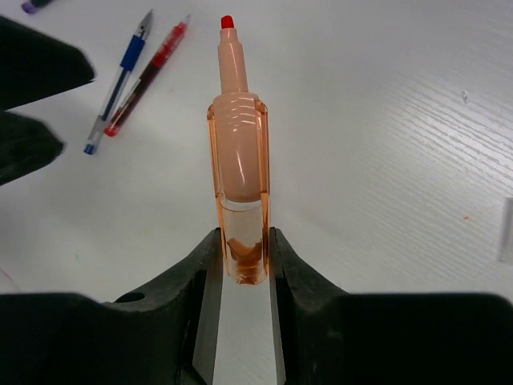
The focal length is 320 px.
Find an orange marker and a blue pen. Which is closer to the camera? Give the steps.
Orange marker: at (239, 144), depth ≈ 13.5 cm
Blue pen: at (119, 84), depth ≈ 27.6 cm
Depths: 13.5 < 27.6
Answer: orange marker
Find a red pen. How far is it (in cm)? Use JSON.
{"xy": [148, 76], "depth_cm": 26.3}
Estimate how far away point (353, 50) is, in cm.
21.2
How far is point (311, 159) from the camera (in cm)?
22.4
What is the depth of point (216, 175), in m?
0.14
